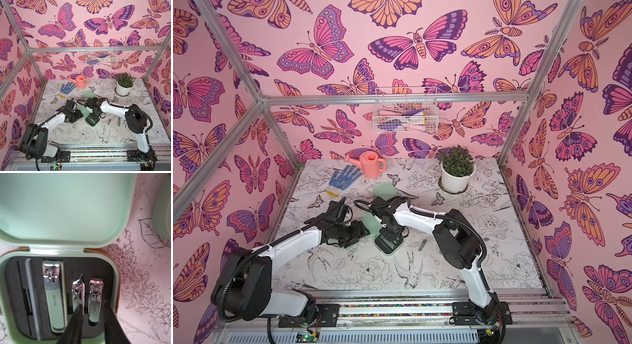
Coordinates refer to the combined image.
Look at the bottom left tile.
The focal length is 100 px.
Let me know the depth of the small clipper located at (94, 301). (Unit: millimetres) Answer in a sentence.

The depth of the small clipper located at (94, 301) is 103 mm.

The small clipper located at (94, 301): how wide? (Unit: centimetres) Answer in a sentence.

The estimated width of the small clipper located at (94, 301) is 1.3 cm.

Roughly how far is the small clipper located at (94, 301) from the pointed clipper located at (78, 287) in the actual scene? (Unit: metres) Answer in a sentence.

Measured point to point, the small clipper located at (94, 301) and the pointed clipper located at (78, 287) are 0.023 m apart.

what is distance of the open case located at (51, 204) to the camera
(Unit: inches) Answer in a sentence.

The open case located at (51, 204) has a depth from the camera of 3.0 in.

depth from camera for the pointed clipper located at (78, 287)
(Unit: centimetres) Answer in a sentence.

The depth of the pointed clipper located at (78, 287) is 9.7 cm.

